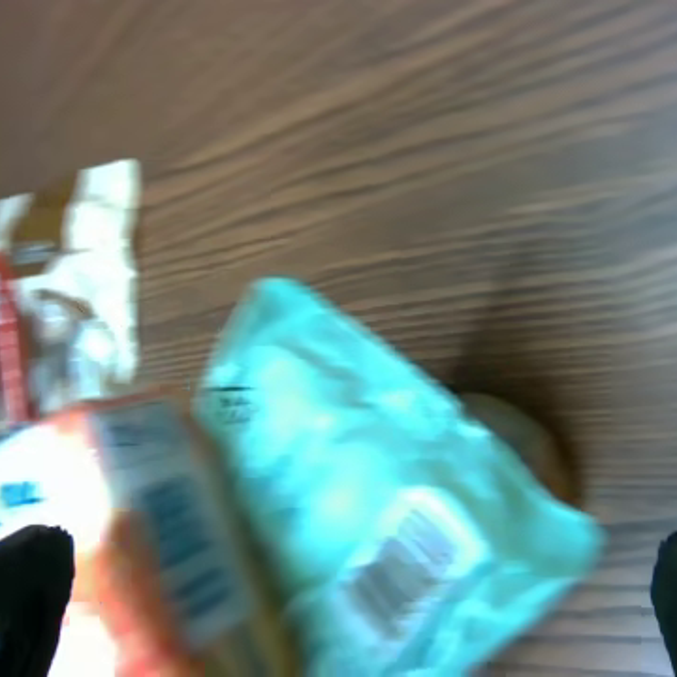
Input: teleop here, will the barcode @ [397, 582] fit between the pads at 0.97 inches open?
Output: Yes.
